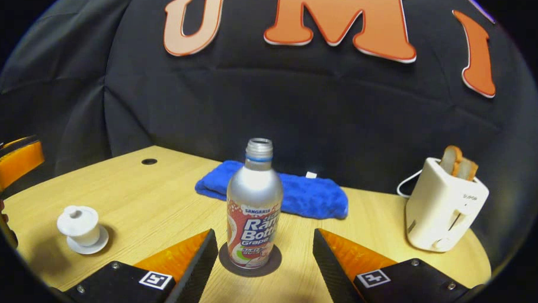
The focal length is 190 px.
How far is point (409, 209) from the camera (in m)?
0.31
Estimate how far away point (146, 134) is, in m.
0.67
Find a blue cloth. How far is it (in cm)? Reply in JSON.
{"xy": [314, 198], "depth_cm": 37.7}
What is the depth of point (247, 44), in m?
0.39
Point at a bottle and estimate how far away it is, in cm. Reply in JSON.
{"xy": [253, 190], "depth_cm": 16.6}
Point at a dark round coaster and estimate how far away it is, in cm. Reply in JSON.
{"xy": [262, 271], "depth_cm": 21.5}
